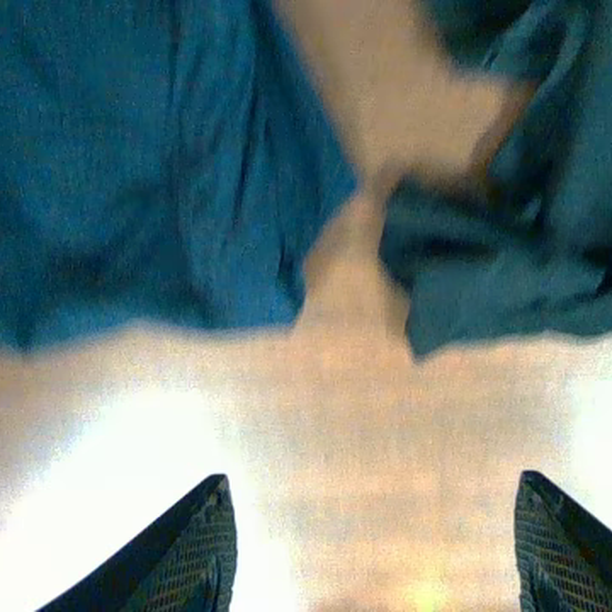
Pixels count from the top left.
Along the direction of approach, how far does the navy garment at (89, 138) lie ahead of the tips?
26.0 cm.
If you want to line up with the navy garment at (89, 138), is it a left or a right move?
Left.
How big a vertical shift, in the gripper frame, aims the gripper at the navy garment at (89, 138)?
Up: 2.0 cm.
